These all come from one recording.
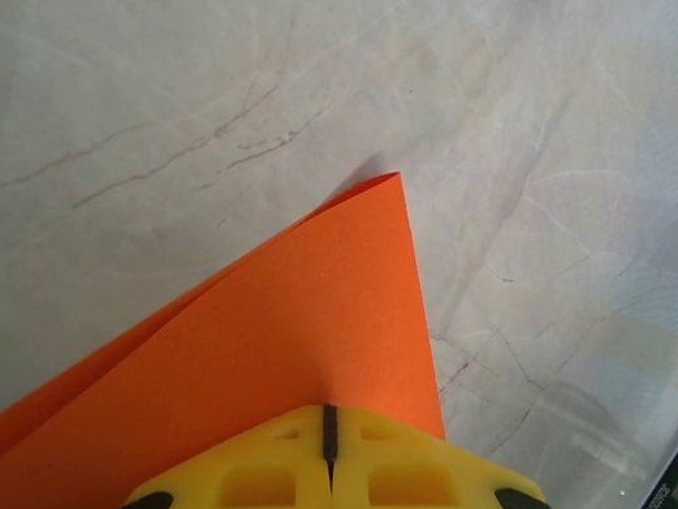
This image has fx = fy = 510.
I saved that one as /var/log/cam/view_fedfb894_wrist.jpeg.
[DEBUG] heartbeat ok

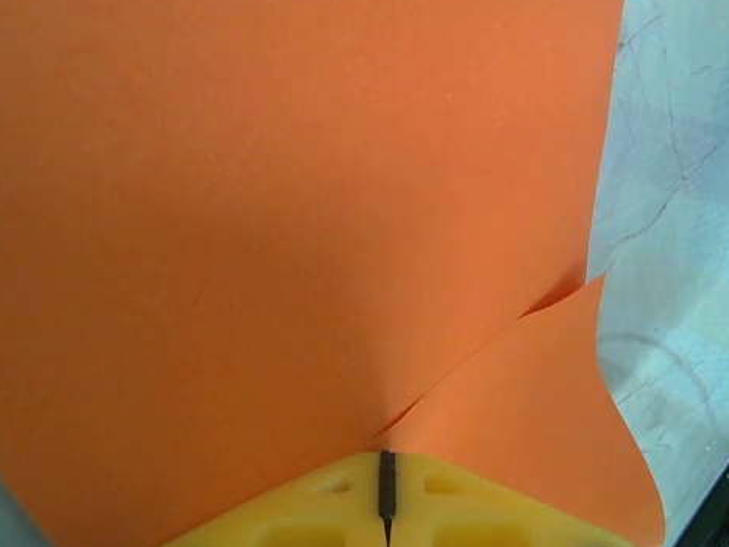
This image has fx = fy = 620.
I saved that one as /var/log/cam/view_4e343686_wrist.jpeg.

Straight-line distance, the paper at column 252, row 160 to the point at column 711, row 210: 154mm.
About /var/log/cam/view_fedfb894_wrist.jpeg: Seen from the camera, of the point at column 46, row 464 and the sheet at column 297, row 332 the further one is the sheet at column 297, row 332.
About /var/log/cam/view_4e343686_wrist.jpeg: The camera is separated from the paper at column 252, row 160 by 60mm.
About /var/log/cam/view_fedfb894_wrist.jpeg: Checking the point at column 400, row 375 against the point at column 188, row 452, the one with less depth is the point at column 188, row 452.
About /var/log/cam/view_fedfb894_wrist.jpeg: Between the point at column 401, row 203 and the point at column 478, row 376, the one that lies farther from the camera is the point at column 478, row 376.
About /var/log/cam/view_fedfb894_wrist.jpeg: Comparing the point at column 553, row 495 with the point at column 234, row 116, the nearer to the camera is the point at column 234, row 116.
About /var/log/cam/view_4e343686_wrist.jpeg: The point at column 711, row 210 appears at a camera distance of 169mm.
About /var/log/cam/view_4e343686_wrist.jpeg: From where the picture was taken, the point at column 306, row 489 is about 78mm away.
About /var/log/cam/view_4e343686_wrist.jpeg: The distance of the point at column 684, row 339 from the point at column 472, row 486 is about 150mm.
